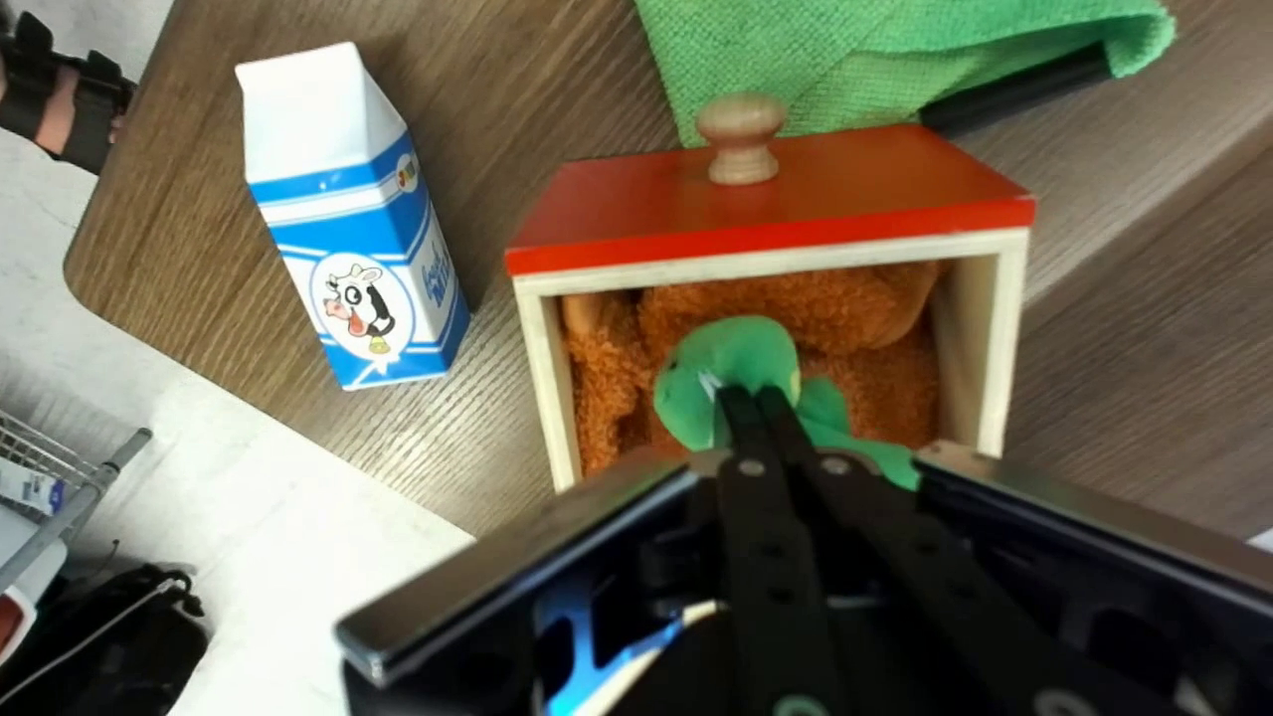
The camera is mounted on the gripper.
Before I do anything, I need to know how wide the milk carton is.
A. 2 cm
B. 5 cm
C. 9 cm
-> B
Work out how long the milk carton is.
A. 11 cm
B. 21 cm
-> A
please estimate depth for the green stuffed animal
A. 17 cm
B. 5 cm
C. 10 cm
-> A
